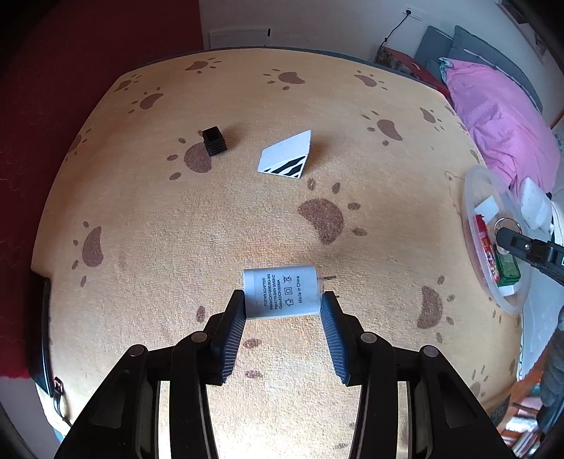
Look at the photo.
Between the white power adapter and the black ribbed cap, the one closer to the camera is the white power adapter.
Measured along its longest side, the white power adapter is about 4.5 cm.
Width-wise, the white power adapter comes in at 2.8 cm.
